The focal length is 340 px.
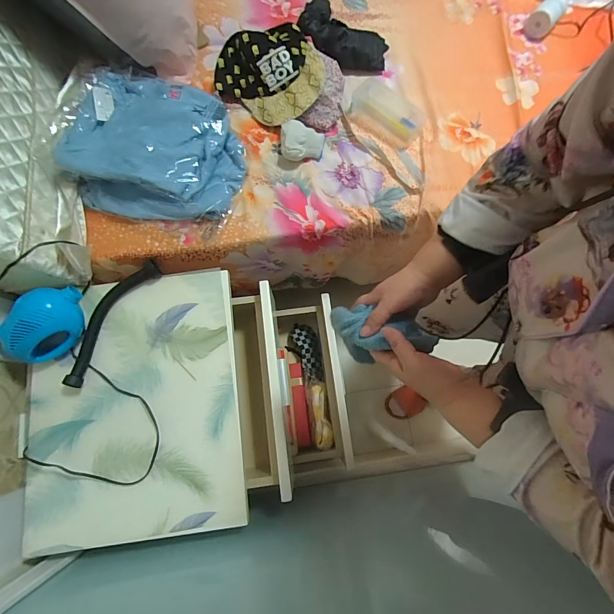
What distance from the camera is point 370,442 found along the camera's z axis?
1151mm

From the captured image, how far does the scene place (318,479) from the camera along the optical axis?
94.2 centimetres

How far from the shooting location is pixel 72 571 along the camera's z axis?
0.621 m

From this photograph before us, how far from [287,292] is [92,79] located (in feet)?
2.200

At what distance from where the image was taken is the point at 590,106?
23.7 centimetres

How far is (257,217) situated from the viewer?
0.741m

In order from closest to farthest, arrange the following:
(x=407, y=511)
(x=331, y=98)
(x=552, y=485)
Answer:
(x=552, y=485)
(x=331, y=98)
(x=407, y=511)

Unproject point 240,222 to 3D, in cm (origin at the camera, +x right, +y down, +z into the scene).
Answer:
(-14.4, -18.5, 73.8)

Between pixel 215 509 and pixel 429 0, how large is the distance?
1.320m

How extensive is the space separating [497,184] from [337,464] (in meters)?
0.879

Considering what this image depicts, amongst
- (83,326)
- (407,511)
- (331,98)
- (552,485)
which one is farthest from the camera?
(407,511)

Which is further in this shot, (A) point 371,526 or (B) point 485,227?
(A) point 371,526

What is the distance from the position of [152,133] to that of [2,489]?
2.491 feet

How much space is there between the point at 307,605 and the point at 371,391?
1.946 feet

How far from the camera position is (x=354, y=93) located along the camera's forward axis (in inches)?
31.06

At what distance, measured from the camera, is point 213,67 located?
2.700ft

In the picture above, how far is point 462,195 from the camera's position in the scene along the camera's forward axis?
1.260 ft

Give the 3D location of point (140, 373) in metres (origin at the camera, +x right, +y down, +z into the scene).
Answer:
(-0.339, 0.135, 0.690)

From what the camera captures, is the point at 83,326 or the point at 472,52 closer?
the point at 83,326

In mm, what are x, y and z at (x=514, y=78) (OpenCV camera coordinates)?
(516, -570, 842)

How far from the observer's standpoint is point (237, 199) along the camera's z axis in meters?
0.741

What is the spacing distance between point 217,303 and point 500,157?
1.844 ft

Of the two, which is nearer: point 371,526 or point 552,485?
point 552,485
